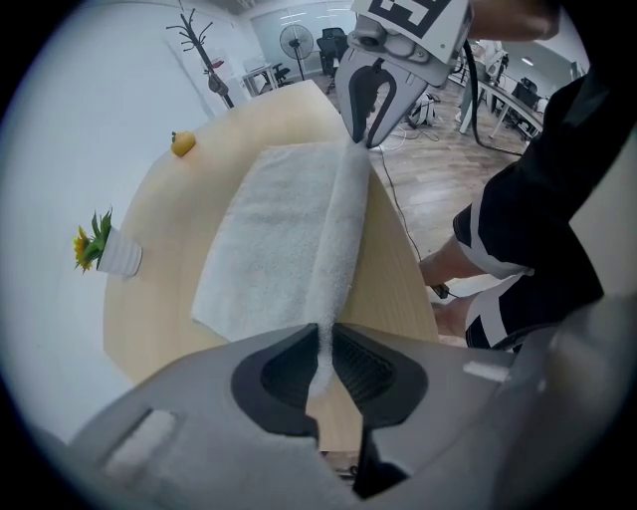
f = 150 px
Q: Is it the case that the spot at (400, 137) is closer to the camera than the spot at (408, 259)? (yes/no)
A: No
Q: Please tell me the depth of the spot at (359, 343) as seen from the camera. Roughly is fine.
A: Around 3 in
Q: Which is at a greater distance from the camera, the spot at (415, 308) or the spot at (307, 230)?
A: The spot at (307, 230)
